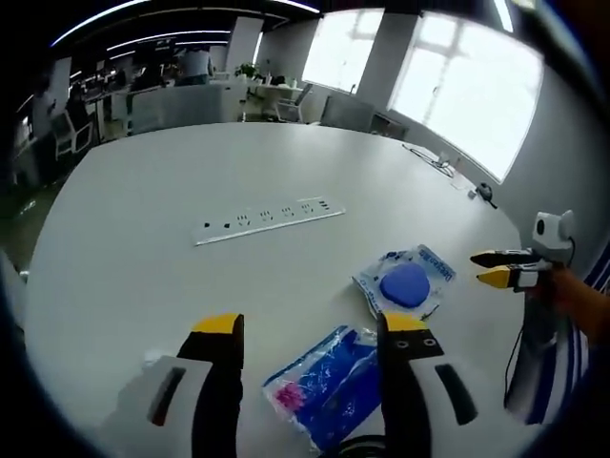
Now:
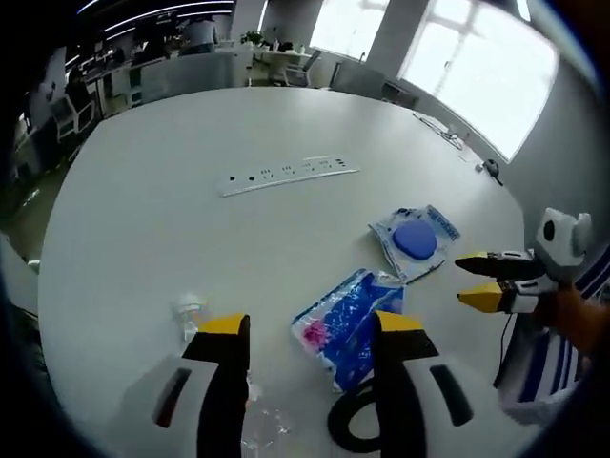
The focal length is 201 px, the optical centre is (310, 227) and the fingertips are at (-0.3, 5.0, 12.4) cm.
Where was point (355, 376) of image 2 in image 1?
[335, 436]
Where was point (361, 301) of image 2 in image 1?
[341, 362]
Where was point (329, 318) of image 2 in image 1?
[305, 380]
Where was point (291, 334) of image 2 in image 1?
[262, 396]
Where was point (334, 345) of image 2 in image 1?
[307, 411]
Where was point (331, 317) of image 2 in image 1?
[307, 379]
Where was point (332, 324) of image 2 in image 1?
[308, 386]
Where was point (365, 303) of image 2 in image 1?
[346, 365]
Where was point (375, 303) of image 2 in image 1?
[357, 364]
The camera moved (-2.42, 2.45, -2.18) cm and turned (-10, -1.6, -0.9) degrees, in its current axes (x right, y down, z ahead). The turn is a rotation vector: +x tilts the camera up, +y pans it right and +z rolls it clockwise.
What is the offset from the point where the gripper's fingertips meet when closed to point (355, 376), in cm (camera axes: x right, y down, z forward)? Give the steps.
Match in image 1: (335, 436)
Lens distortion: too large to triangulate
Depth ≈ 16.7 cm
Right of the camera ≈ 4.7 cm
Down from the camera ≈ 15.8 cm
Offset = (right, down, depth) − fingertips = (4.7, 15.8, 16.7) − (-0.3, 5.0, 12.4) = (5.0, 10.8, 4.3) cm
Between the fingers? no
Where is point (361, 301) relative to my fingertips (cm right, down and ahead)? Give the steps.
Match in image 1: (341, 362)
Lens distortion: large, but it mostly cancels out here
Without the rotation = (341, 362) rotated by (10, 1.6, 0.9) degrees = (342, 317)
Disparity in x = 342 − 361 = -19 px
Pixels from centre = 342 − 310 = 32 px
Depth = (focal length × move right − pixels from centre × move ahead) ÷ disparity = (201 × (-2.42) − 32 × (-2.18)) ÷ (-19) = (-486.42 − (-69.76)) ÷ (-19) = -416.66 ÷ (-19) = 21.9 cm
Right of the camera ≈ 6.0 cm
Down from the camera ≈ 8.7 cm
Offset = (right, down, depth) − fingertips = (6.0, 8.7, 21.9) − (-0.3, 5.0, 12.4) = (6.3, 3.7, 9.5) cm
Between the fingers? no
